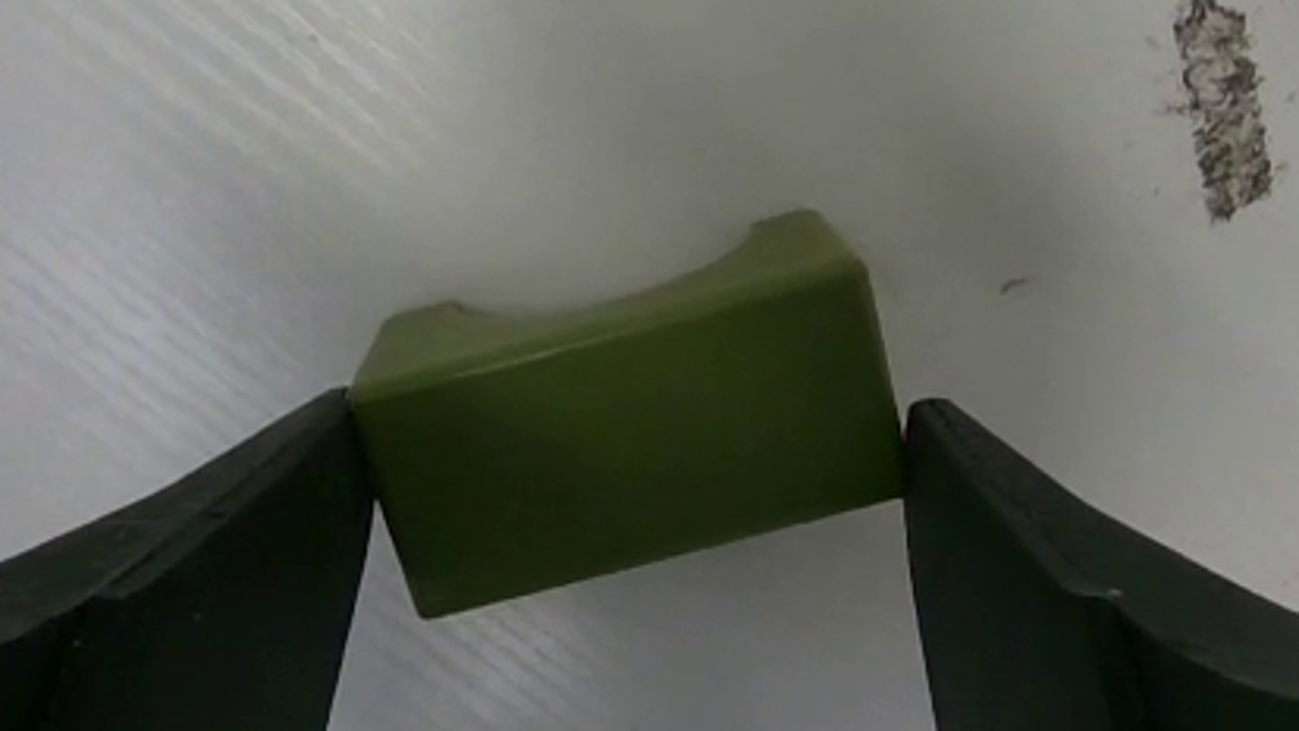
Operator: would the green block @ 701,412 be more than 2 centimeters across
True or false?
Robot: True.
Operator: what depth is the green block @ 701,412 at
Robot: 140 millimeters.
